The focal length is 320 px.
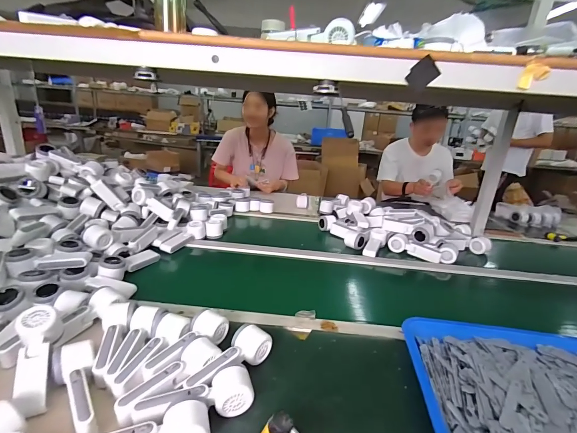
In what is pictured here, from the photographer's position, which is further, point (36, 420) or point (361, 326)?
point (361, 326)

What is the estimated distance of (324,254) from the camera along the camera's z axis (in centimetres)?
105.6

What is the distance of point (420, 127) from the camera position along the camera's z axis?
1800 millimetres

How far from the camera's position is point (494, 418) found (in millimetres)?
472

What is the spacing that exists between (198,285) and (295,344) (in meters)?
0.570

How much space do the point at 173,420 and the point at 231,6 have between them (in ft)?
3.850

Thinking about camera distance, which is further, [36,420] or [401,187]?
[401,187]

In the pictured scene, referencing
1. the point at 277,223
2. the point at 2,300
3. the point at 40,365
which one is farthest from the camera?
the point at 277,223

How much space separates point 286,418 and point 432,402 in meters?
0.291

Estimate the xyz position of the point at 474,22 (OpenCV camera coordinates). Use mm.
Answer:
(486, -509, 829)

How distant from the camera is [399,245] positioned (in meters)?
1.090

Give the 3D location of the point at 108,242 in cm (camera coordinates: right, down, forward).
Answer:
(-48.3, 7.0, 85.0)

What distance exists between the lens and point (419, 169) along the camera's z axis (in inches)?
77.30

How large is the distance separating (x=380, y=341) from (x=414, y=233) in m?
0.540

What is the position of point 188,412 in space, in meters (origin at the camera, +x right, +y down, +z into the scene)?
(-0.137, 0.269, 0.434)

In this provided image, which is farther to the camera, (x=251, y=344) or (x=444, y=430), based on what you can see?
(x=251, y=344)

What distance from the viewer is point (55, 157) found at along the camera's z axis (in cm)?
105.9

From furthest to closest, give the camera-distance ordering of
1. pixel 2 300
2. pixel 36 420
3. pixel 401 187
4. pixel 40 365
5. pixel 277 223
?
pixel 401 187 > pixel 277 223 > pixel 2 300 > pixel 40 365 > pixel 36 420

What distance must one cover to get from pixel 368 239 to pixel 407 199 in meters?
0.858

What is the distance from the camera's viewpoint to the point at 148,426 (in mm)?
408

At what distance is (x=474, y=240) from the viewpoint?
1.163m

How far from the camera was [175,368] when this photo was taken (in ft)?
1.649

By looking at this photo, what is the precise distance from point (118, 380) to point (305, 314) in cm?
37.7
